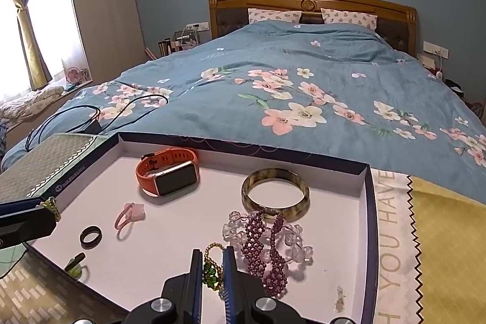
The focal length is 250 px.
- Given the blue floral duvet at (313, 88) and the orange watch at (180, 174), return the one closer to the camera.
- the orange watch
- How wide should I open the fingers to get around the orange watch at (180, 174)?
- ~6.2 cm
